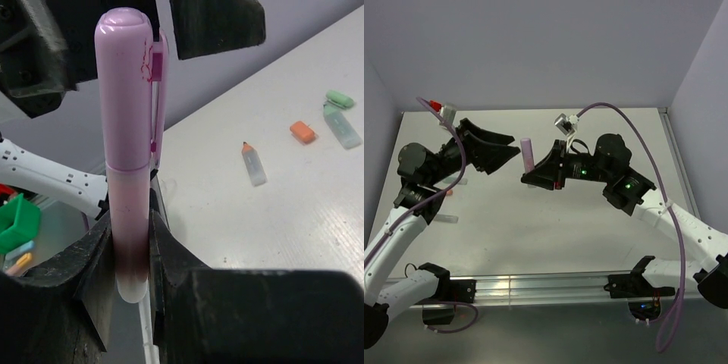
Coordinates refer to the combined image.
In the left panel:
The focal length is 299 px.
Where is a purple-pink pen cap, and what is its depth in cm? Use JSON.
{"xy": [126, 91], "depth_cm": 8.4}
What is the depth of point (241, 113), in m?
0.645
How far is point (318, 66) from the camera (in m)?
0.590
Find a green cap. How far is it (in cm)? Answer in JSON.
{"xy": [340, 98], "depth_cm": 50.1}
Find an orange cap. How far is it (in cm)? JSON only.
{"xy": [302, 132], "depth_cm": 51.2}
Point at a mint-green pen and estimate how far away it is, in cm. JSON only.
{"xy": [342, 130], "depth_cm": 48.1}
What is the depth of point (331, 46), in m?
0.598
